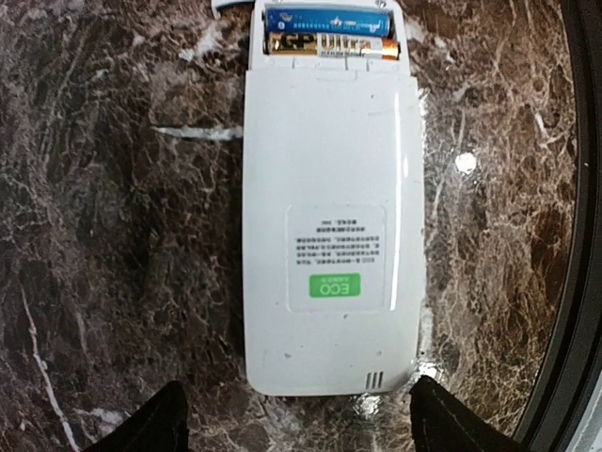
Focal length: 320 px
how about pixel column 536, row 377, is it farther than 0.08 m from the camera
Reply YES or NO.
YES.
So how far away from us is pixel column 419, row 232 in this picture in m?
0.091 m.
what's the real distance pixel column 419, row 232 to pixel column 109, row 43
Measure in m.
0.140 m.
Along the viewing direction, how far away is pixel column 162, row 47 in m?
0.106 m.
